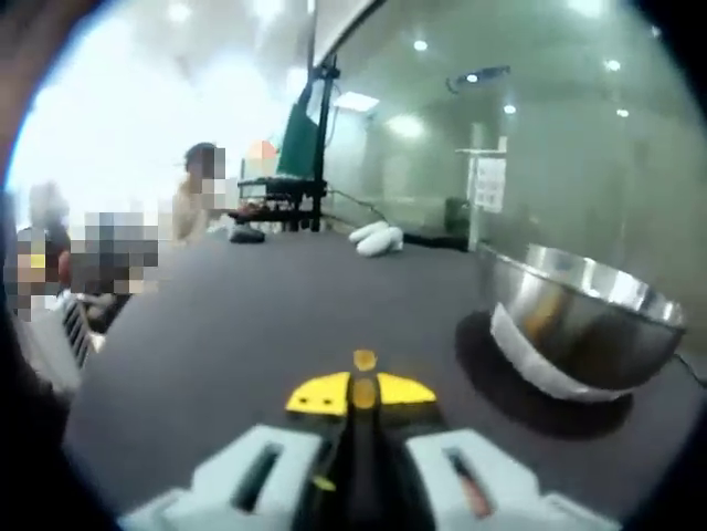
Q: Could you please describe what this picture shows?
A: A gripper with yellow tips reaches over a dark table holding a metal bowl and a white object, with people in a bright room to the left and a glass-like panel behind.
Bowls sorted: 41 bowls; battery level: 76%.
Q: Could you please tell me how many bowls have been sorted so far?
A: 41 bowls.
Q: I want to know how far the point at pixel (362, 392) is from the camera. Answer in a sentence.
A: The depth is 11.5 cm.
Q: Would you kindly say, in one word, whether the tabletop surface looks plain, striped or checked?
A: Plain.
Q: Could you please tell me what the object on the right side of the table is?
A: It is a shiny metal bowl.
